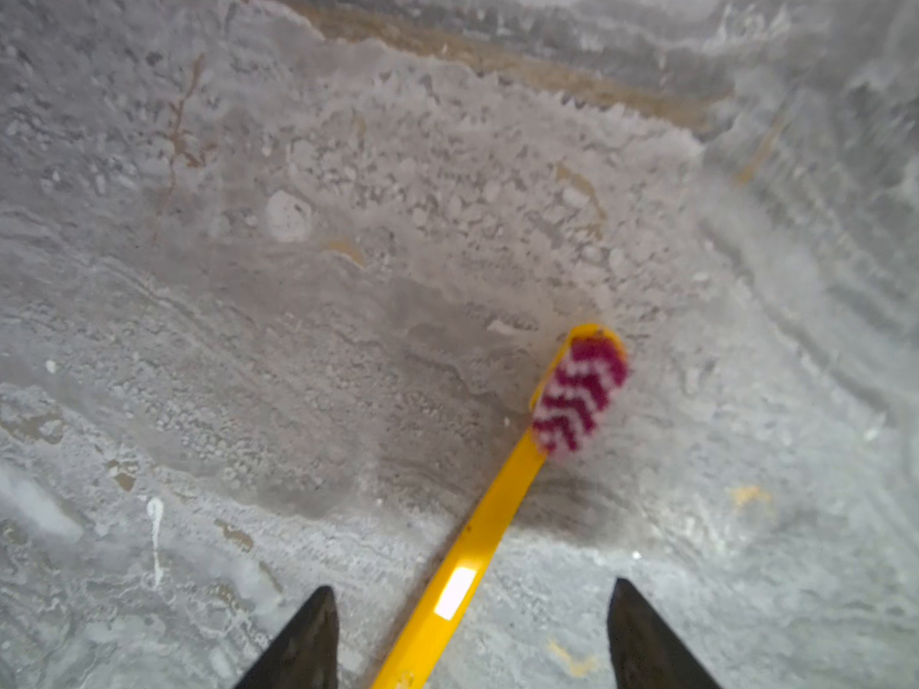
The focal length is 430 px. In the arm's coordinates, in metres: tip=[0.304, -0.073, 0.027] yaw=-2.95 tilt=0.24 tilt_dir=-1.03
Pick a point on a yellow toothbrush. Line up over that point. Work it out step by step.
Yellow toothbrush: pixel (496, 515)
Spot straight below the gripper: (476, 568)
Gap right in the image ≈ 0.005 m
Gap up in the image ≈ 0.013 m
Image right, in the arm's axes = (cos(yaw), sin(yaw)) = (cos(-2.95), sin(-2.95)) = (-0.982, -0.190)
Image up, in the arm's axes = (-sin(yaw), cos(yaw)) = (0.190, -0.982)
Move = gap right × image right + gap up × image up = 0.005 × (-0.982, -0.190) + 0.013 × (0.190, -0.982) = (-0.002, -0.014) m
New position = tip + move = (0.304, -0.073) + (-0.002, -0.014) = (0.302, -0.087) m
Distance to move = √((-0.002)² + (-0.014)²) = 0.014 m
Lined up to begin with (within 0.02 m)? 0.014 < 0.02, so yes
